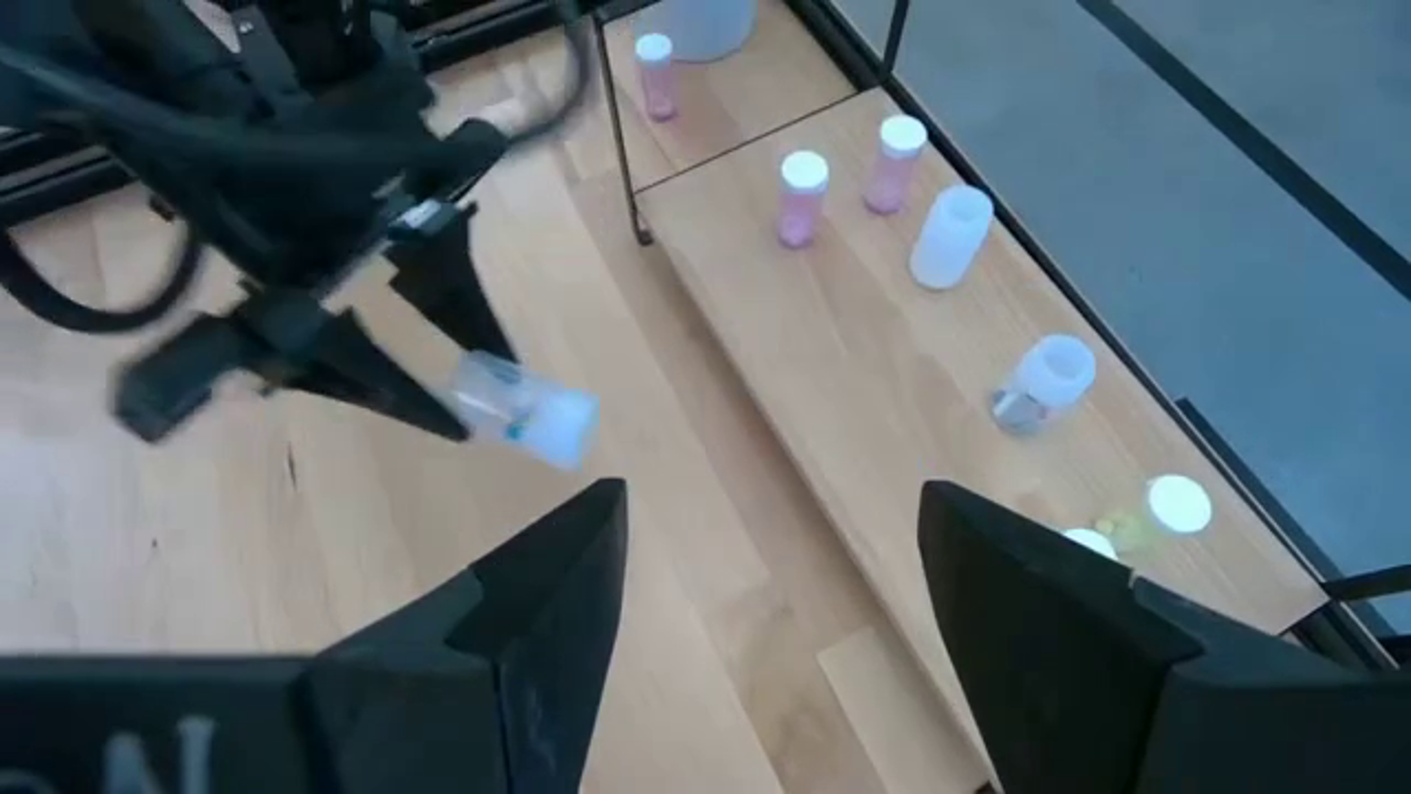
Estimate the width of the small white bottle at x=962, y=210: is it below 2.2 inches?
yes
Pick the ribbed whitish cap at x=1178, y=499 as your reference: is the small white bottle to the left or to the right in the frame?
left
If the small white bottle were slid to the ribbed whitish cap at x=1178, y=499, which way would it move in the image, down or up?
down
